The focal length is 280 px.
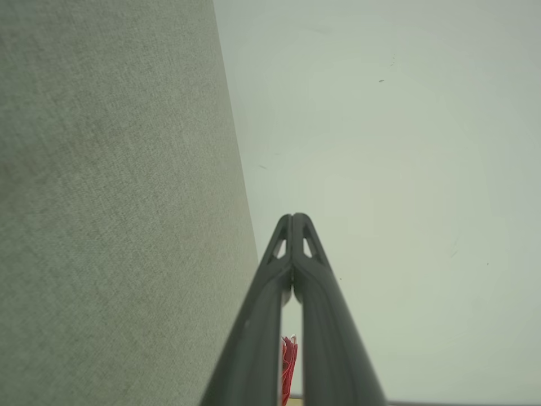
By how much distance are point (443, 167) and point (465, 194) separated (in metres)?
0.06

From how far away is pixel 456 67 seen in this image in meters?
0.32

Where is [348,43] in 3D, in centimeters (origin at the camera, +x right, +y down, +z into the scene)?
(9.9, -20.2, 34.4)

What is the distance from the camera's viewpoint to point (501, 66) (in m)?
0.31

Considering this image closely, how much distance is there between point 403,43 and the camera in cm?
32.8

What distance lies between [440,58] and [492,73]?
0.07 m

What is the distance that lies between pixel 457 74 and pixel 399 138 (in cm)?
10.2

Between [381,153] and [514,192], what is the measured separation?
0.660 feet

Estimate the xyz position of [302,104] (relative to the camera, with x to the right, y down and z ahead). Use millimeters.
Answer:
(46, -138, 384)

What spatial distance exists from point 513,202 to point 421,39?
26.3 cm

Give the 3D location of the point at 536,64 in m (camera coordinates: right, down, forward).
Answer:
(0.329, -0.174, 0.307)

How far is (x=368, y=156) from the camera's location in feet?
1.25

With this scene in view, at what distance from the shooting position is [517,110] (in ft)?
1.06

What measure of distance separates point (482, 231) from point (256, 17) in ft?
1.49

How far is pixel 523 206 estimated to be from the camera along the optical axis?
36.4 cm

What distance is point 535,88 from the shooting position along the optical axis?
31.2cm

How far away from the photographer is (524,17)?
296 millimetres

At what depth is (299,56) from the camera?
1.197 feet
